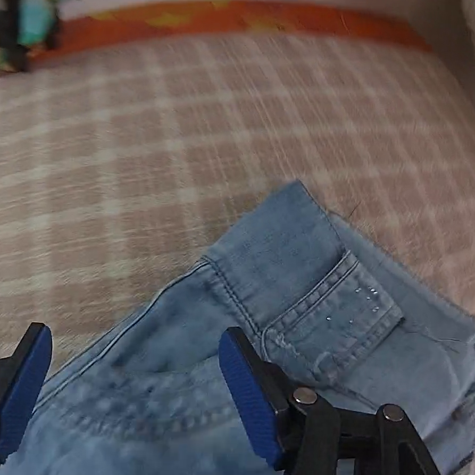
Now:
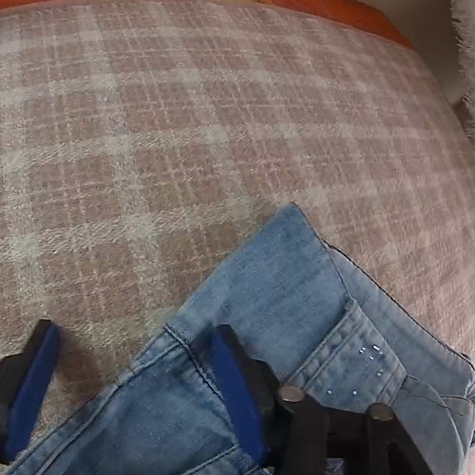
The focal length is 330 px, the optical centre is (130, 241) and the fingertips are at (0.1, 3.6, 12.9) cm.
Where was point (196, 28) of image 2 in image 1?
[231, 60]
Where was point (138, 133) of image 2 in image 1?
[188, 137]
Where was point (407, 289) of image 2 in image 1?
[409, 252]
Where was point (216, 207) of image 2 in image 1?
[241, 184]
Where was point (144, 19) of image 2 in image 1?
[192, 55]
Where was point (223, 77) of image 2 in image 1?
[250, 95]
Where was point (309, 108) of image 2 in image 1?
[319, 112]
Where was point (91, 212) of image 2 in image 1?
[156, 187]
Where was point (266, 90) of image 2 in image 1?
[283, 102]
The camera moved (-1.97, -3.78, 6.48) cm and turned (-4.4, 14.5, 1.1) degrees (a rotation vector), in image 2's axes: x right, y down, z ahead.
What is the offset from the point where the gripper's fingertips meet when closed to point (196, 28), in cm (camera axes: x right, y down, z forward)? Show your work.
In image 1: (231, 60)
Lens distortion: too large to triangulate
Depth by eye ~ 17.1 cm
Right of the camera ~ 4.1 cm
Down from the camera ~ -13.2 cm
Offset = (right, down, depth) - fingertips = (4.1, -13.2, 17.1) - (0.1, 3.6, 12.9) = (4.0, -16.8, 4.2) cm
Is that point where the fingertips would close? no
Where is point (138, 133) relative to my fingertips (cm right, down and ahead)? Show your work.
In image 1: (188, 137)
Lens distortion: too large to triangulate
Depth by eye ~ 14.7 cm
Right of the camera ~ 0.4 cm
Down from the camera ~ -5.0 cm
Offset = (right, down, depth) - fingertips = (0.4, -5.0, 14.7) - (0.1, 3.6, 12.9) = (0.3, -8.6, 1.8) cm
Is that point where the fingertips would close? no
